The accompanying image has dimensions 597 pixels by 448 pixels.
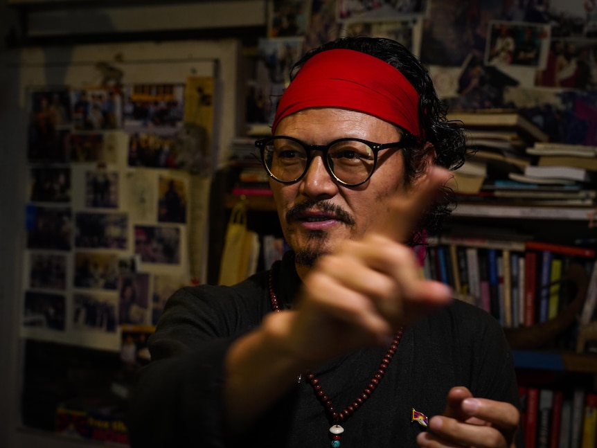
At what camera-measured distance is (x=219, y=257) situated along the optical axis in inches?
72.0

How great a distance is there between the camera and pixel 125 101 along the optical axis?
218cm

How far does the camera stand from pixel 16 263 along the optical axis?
7.96 feet

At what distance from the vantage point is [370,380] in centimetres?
83

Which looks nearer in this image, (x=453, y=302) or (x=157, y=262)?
(x=453, y=302)

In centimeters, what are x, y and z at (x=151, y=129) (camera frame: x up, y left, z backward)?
(39, 61, -214)

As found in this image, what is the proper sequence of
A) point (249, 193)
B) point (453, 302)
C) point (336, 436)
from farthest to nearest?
point (249, 193), point (453, 302), point (336, 436)

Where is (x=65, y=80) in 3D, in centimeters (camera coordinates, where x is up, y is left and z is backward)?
(63, 103, -227)

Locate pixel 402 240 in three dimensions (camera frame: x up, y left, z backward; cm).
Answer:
(-2, -9, -46)

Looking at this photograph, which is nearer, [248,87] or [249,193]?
[249,193]

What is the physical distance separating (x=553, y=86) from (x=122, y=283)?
1.88 m

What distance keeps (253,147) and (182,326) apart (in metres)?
1.08

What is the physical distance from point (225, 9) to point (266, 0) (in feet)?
0.58

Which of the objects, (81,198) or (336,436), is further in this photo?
(81,198)

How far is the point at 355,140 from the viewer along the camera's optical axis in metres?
0.86

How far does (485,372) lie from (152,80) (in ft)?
5.78

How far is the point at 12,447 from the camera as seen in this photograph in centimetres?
244

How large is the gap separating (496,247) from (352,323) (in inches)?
53.7

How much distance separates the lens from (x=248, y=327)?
89 centimetres

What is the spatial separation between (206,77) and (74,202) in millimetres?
840

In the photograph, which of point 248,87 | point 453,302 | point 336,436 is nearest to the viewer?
point 336,436

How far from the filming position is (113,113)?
7.23 ft

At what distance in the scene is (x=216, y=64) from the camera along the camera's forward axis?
2.06 metres
